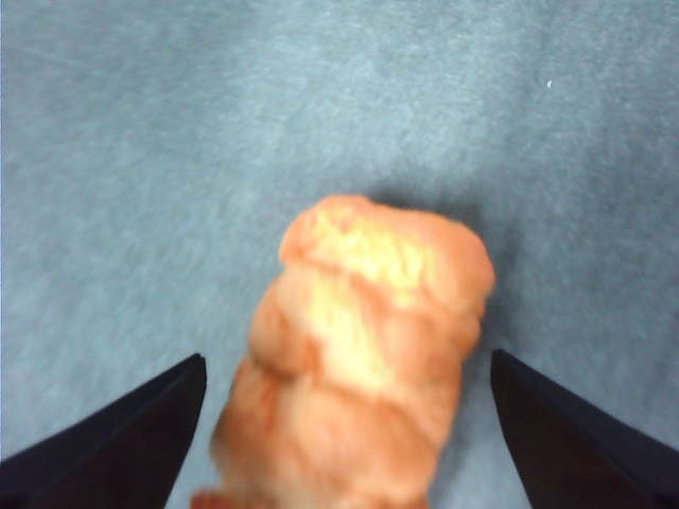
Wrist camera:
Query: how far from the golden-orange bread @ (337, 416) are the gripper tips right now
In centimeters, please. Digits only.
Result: 1.8
